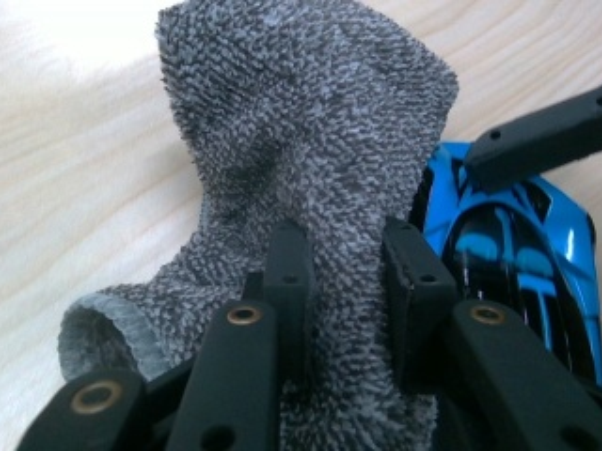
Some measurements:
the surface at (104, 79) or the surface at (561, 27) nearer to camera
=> the surface at (104, 79)
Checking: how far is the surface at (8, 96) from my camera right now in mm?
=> roughly 137 mm
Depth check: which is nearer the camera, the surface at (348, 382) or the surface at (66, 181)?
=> the surface at (348, 382)
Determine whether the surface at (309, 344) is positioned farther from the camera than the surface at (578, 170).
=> no
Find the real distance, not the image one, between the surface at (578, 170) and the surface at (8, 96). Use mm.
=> roughly 229 mm
